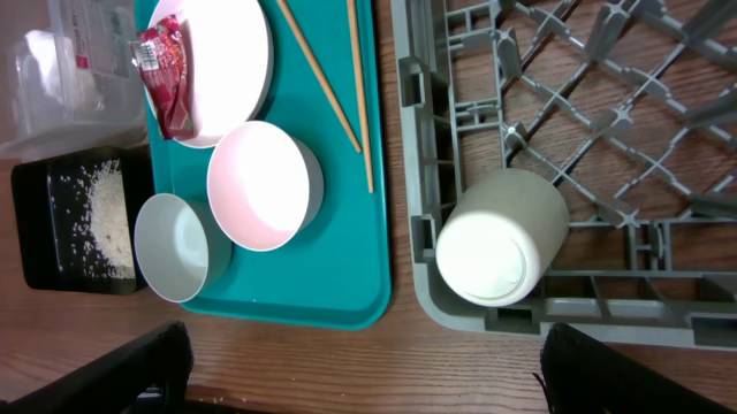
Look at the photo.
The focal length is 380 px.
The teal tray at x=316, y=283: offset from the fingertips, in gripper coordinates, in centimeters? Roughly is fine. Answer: 5 centimeters to the left, 16 centimeters down and 24 centimeters forward
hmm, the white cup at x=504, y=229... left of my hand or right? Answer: Right
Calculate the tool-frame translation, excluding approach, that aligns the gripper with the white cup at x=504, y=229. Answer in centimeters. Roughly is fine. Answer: 7 centimeters to the right and 2 centimeters down
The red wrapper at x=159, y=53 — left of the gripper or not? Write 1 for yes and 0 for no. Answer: 1
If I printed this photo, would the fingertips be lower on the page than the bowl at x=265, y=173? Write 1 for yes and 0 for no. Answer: 1
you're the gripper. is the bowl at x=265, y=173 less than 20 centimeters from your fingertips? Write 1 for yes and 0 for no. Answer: 0
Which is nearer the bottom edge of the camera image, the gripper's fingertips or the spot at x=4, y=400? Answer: The spot at x=4, y=400
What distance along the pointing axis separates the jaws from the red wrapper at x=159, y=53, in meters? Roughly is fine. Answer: 0.37 meters
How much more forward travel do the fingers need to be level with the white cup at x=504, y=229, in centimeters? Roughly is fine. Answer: 10 centimeters
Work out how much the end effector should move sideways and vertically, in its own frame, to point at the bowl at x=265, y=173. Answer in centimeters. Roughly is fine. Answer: 10 centimeters to the left and 6 centimeters down
